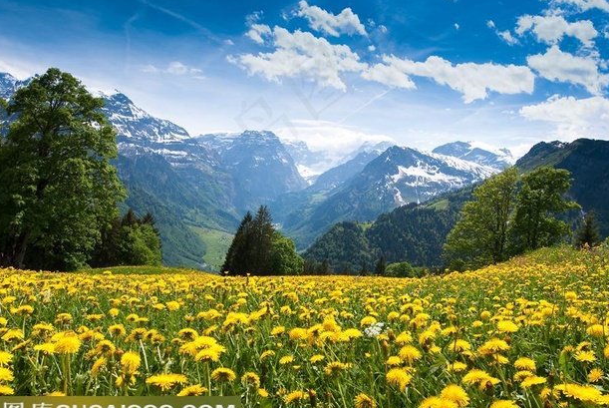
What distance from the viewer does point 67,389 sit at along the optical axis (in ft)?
7.04

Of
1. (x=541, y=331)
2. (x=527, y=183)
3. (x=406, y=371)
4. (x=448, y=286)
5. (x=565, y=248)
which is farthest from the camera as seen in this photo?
(x=527, y=183)

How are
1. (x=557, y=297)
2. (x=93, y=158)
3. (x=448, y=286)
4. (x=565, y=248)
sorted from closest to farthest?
(x=557, y=297)
(x=448, y=286)
(x=565, y=248)
(x=93, y=158)

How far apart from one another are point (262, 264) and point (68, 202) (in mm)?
48422

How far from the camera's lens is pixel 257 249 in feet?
244

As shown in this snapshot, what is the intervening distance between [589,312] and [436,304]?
2.46m

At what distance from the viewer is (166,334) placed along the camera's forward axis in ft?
14.1

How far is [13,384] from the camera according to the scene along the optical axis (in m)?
2.83

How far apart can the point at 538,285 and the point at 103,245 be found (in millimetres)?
75371

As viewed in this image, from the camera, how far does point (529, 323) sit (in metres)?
4.09

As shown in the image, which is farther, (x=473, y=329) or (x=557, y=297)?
(x=557, y=297)

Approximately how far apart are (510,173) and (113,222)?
65.9m

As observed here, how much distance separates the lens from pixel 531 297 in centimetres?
726

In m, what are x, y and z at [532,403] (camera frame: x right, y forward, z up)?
(1.51, 2.63, -1.32)

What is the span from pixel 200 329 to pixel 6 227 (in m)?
30.6

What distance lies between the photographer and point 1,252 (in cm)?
3728

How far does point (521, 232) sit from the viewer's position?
1640 inches

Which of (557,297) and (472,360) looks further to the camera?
(557,297)

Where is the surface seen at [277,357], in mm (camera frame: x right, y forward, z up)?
(-240, 3435, -1361)

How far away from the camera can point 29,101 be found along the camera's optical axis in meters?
30.2

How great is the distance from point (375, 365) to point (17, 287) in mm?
5713

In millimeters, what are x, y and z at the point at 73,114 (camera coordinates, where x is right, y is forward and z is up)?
(-19137, 31972, 7394)

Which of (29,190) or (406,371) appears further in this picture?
(29,190)
